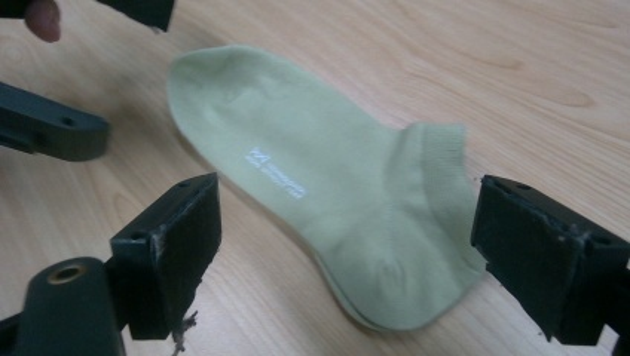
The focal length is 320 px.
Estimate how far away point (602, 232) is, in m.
0.063
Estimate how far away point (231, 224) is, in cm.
17.1
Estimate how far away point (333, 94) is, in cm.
19.0
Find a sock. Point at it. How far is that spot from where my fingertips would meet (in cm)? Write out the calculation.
Where the fingertips would meet: at (340, 196), depth ≈ 11.2 cm
Sock: at (357, 180), depth ≈ 16.7 cm
Ahead = object depth - fingertip depth = 16.7 - 11.2 = 5.5 cm
Right of the fingertips ≈ 1.3 cm
Down from the fingertips ≈ -0.5 cm
Straight-line distance = √(ahead² + right² + down²) = √(5.5² + 1.3² + (-0.5)²) = 5.7 cm
